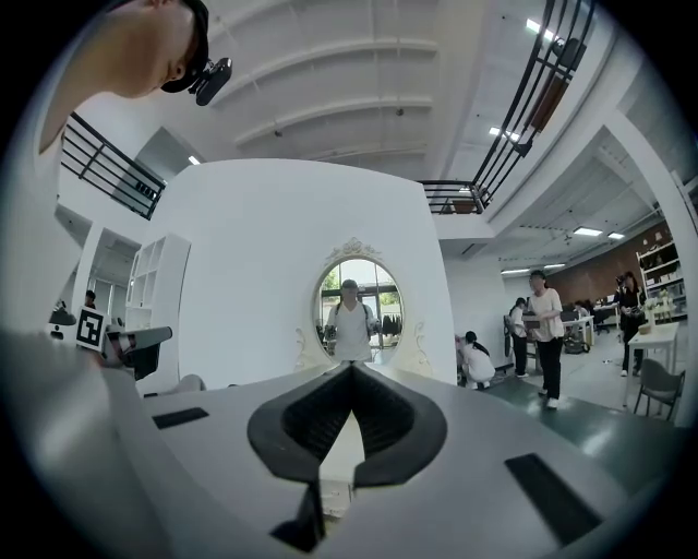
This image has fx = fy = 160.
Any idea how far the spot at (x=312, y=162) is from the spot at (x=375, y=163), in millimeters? 4662 mm
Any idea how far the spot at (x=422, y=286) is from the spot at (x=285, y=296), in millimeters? 719 mm
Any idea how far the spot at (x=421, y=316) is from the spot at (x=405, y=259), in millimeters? 296 mm
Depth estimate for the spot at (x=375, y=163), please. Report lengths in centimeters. 465.6 cm
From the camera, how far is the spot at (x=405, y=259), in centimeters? 82.0 cm
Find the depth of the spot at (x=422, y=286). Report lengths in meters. 0.774 m
